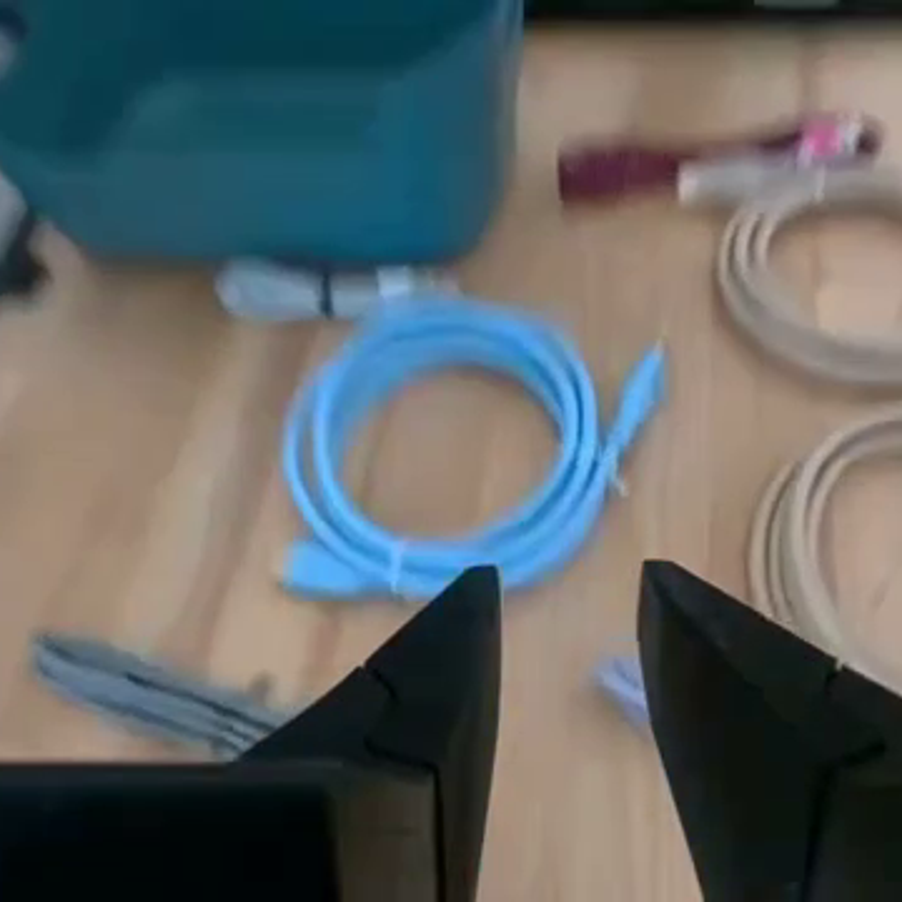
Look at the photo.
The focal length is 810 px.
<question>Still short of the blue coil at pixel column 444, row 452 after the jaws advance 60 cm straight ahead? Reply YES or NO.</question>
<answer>NO</answer>
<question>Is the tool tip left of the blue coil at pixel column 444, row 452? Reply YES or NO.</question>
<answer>NO</answer>
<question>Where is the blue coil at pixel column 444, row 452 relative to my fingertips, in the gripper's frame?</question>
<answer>left: 3.0 cm, down: 6.7 cm and forward: 23.5 cm</answer>
